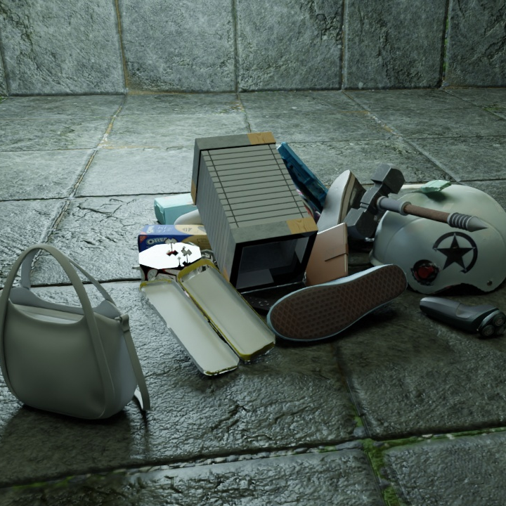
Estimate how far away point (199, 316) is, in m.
0.94
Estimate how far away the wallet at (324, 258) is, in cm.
114.4
